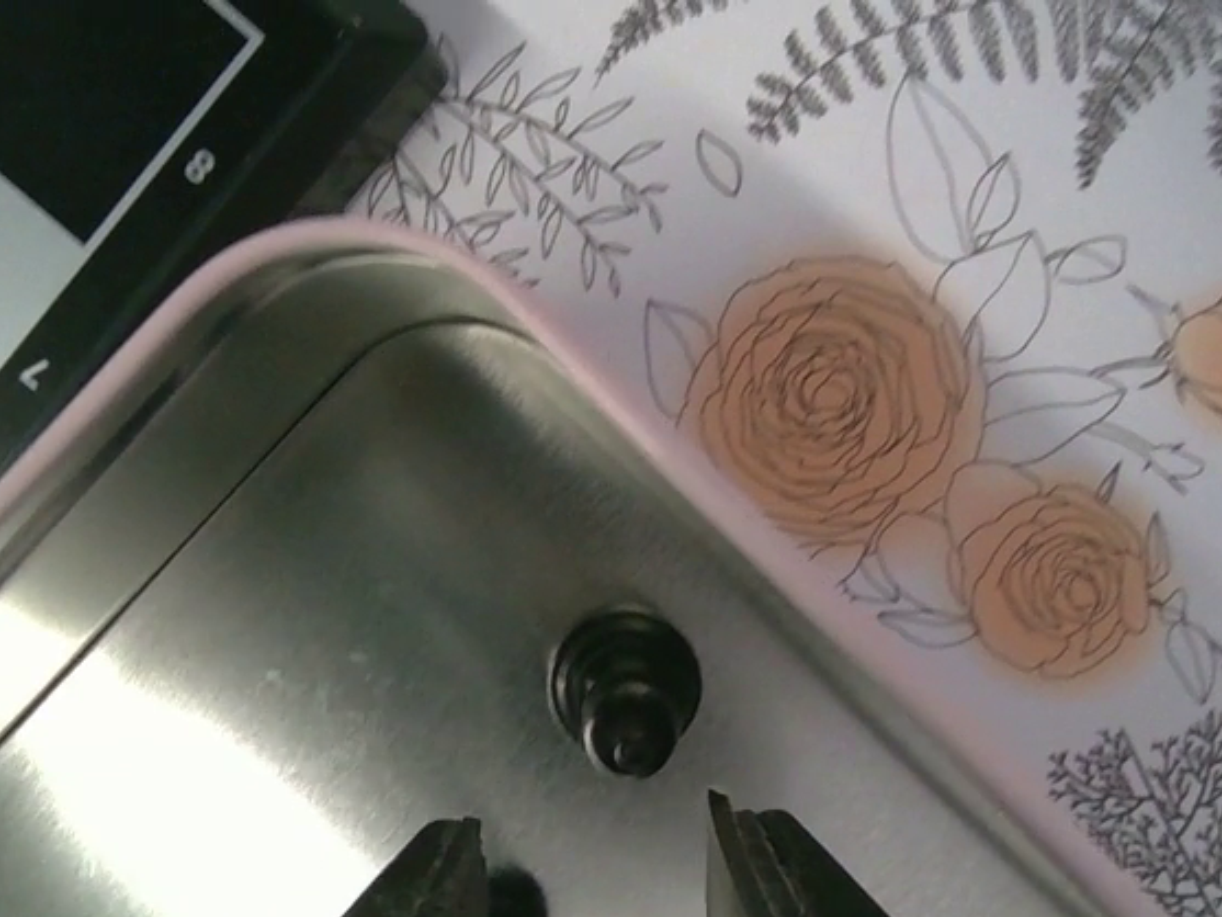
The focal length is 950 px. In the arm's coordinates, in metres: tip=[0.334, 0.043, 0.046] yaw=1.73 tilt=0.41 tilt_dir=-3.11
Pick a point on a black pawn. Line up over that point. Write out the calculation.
Black pawn: pixel (626, 692)
Spot straight below the gripper: (605, 774)
Gap right in the image ~ 0.002 m
Gap up in the image ~ 0.016 m
Image right, in the arm's axes = (cos(yaw), sin(yaw)) = (cos(1.73), sin(1.73)) = (-0.159, 0.987)
Image up, in the arm's axes = (-sin(yaw), cos(yaw)) = (-0.987, -0.159)
Move = gap right * image right + gap up * image up = 0.002 * (-0.159, 0.987) + 0.016 * (-0.987, -0.159) = (-0.016, -0.001) m
Target = tip + move = (0.334, 0.043) + (-0.016, -0.001) = (0.318, 0.042) m
Distance to move = sqrt((-0.016)**2 + (-0.001)**2) = 0.016 m
Lined up before the move (within 0.02 m)? 0.016 < 0.02, so yes
